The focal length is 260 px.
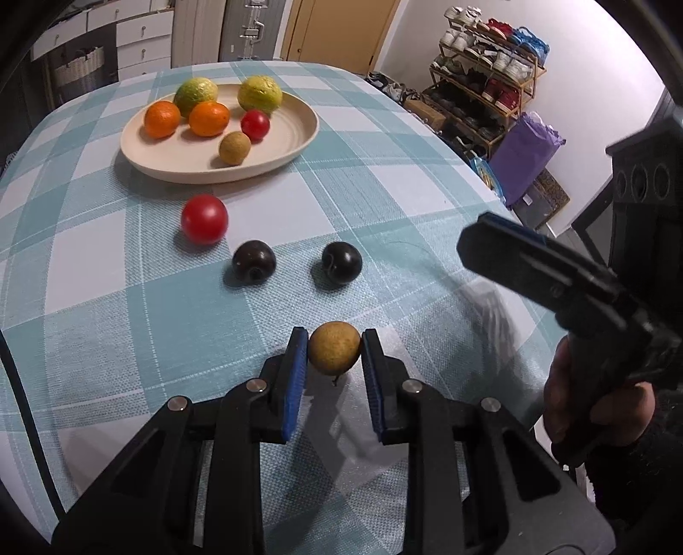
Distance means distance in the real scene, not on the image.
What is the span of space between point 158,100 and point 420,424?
39.4cm

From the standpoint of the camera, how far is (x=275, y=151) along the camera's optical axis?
24.9 centimetres

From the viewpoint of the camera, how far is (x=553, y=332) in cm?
22.9

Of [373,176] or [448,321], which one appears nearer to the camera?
[448,321]

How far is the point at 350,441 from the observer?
0.425ft

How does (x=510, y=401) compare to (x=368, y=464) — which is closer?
(x=368, y=464)

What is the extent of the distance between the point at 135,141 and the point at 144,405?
0.26m

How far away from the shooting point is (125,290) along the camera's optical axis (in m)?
0.14

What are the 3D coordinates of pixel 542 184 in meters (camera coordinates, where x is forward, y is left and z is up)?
(1.281, -1.383, 0.556)

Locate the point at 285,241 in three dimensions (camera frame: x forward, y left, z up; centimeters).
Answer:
(19.6, 3.7, 2.0)

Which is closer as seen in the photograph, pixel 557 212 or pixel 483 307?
pixel 483 307

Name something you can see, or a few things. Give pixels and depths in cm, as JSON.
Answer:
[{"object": "counter", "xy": [383, 192], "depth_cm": 26.3}, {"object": "plums", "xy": [341, 261], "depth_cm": 17.2}, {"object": "small brown fruit", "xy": [334, 347], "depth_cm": 10.9}]

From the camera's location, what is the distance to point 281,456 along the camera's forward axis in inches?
4.55

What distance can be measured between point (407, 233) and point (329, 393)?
16.0cm

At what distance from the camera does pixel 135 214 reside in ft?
0.56

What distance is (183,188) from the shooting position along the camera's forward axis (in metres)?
0.20

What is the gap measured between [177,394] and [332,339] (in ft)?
0.32

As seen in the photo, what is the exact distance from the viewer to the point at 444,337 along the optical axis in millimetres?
186
